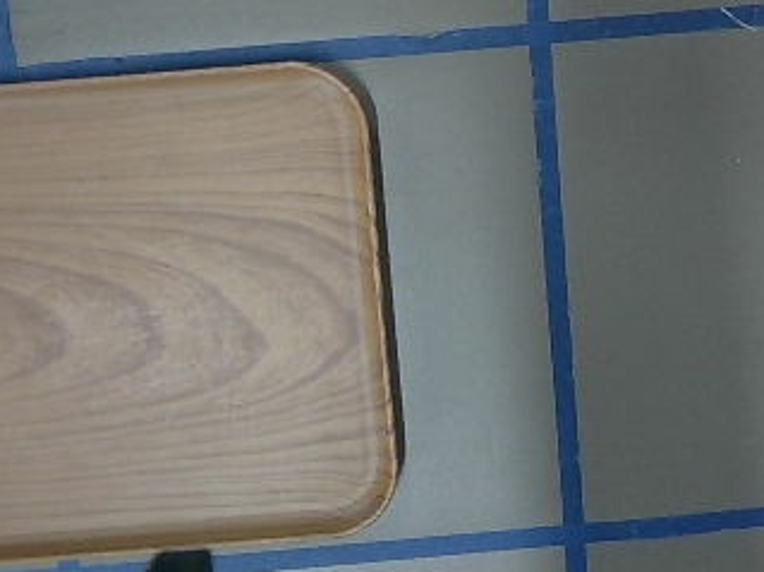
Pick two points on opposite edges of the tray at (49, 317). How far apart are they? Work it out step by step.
Real size ≈ 22.4 cm
Opposite edges: (27, 85), (63, 555)
Size in the image = √((63 − 27)² + (555 − 85)²) = 471 px
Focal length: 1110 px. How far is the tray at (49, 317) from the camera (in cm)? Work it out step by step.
Depth = focal length × real size / size in the image = 1110 × 22.4 / 471 = 52.8 cm
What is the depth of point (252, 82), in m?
0.51
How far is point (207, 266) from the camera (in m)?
0.52
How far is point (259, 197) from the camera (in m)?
0.51
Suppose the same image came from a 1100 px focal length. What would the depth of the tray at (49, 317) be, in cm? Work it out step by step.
Depth = focal length × real size / size in the image = 1100 × 22.4 / 471 = 52.3 cm
